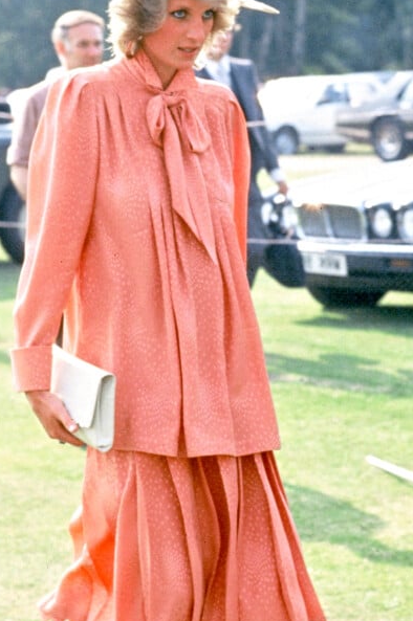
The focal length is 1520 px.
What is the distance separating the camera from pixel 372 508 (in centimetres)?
604

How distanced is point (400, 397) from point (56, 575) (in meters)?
3.41

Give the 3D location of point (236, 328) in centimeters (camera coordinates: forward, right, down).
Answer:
(331, 7, 4)

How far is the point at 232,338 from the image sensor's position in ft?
10.8

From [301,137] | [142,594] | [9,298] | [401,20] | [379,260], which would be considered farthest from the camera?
[401,20]

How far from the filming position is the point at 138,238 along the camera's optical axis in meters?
3.23

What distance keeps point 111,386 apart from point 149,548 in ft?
1.14

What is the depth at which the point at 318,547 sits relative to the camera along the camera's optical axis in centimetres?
552

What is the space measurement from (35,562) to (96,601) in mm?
2151

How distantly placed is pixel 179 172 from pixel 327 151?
25.7 m

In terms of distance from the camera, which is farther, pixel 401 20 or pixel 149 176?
pixel 401 20

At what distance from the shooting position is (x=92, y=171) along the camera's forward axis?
10.6 ft

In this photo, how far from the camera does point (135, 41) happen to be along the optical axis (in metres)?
3.29

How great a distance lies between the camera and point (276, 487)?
3.36m

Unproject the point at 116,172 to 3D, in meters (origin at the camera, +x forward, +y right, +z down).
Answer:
(3.25, -0.19, -0.30)

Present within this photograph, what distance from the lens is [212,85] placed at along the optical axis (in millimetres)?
3490

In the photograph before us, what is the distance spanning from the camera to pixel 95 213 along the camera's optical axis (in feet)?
10.7

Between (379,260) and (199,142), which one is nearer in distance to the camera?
(199,142)

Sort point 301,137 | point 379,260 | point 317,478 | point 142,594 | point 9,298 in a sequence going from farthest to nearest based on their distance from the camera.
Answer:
point 301,137 > point 9,298 > point 379,260 > point 317,478 > point 142,594

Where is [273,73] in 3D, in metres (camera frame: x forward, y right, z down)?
(55.58, 2.44, -8.67)

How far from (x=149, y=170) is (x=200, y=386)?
1.57 feet

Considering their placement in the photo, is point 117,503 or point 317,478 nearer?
point 117,503

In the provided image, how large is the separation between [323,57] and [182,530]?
55.9m
